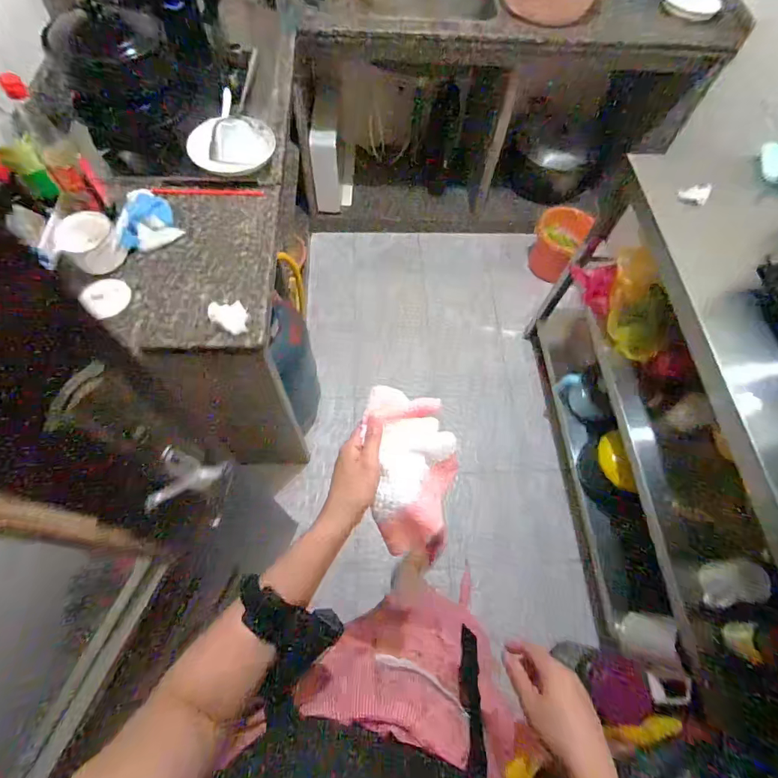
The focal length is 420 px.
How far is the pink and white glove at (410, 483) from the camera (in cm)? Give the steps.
Edge pixels: (386, 385), (399, 557)
Physical size ≈ 19.9 cm
Size in pixels = √((399 - 386)² + (557 - 385)²) = 172 px
Depth = focal length · physical size / size in pixels = 420 · 19.9 / 172 = 48.6 cm
